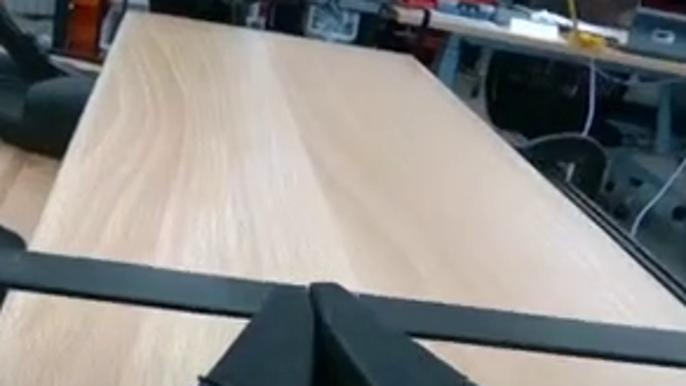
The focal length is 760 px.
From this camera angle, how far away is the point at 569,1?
2.698 m

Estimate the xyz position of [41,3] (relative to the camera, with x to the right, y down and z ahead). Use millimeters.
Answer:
(-1053, -659, 2506)

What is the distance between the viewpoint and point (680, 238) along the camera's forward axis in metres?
3.009

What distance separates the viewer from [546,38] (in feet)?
7.485

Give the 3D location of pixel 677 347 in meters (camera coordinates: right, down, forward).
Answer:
(0.064, 0.030, 0.157)

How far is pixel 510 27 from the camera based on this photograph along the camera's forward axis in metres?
2.328

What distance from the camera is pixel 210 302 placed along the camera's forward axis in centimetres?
13.4

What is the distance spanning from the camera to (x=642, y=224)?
307.6cm

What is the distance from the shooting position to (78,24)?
240.1 cm

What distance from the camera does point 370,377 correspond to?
75 mm

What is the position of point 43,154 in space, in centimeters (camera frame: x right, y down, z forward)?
(-24.4, -3.1, 58.7)

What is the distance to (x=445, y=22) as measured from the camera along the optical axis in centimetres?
222.6
